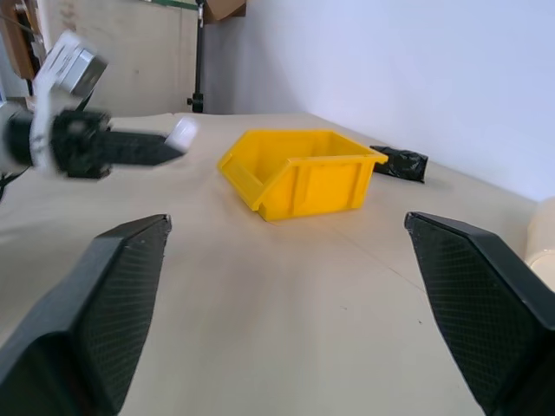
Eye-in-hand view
From the viewpoint of this photo, the bin at x=299, y=172 is fifteen inches away.
From the viewpoint of this photo, the point at x=449, y=274 is three inches away.
From the viewpoint of this photo, the point at x=251, y=231 is fifteen inches away.
From the viewpoint of this photo, the point at x=153, y=308 is three inches away.
From the viewpoint of this photo, the point at x=423, y=255 is four inches away.
